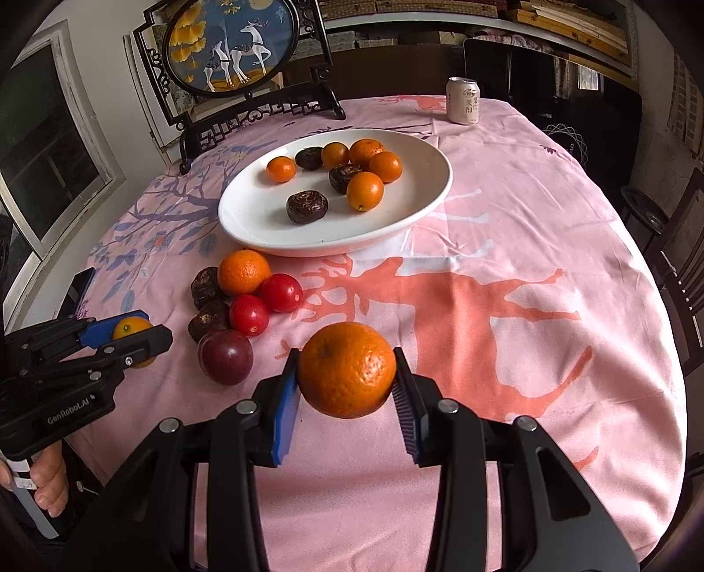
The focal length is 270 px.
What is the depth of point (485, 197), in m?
0.25
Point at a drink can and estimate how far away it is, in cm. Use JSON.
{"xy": [463, 92], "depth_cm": 35.4}
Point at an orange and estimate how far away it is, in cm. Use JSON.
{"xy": [346, 364], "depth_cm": 9.4}
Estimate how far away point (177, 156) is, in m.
1.24
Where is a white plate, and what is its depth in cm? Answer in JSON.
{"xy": [253, 203], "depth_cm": 30.0}
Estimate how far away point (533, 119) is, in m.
1.66
